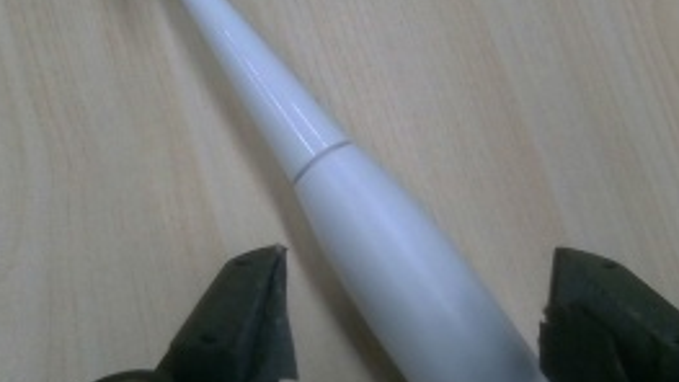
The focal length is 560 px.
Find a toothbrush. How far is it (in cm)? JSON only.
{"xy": [432, 313], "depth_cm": 11.4}
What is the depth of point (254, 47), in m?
0.12
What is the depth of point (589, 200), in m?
0.14
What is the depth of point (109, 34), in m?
0.13
